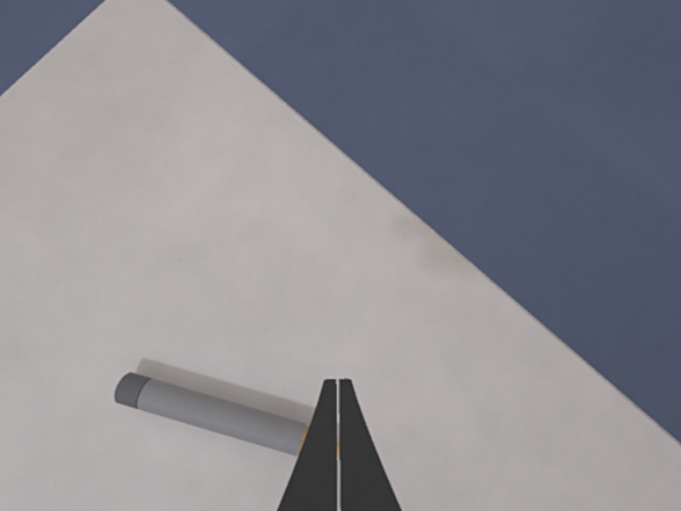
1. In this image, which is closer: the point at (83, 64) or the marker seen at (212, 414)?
marker seen at (212, 414)
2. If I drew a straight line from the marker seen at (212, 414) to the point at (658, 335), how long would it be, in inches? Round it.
40
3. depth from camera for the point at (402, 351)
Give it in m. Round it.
0.24
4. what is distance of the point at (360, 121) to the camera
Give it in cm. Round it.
97
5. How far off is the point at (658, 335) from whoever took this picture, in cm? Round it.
88
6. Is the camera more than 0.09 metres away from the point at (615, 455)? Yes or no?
yes
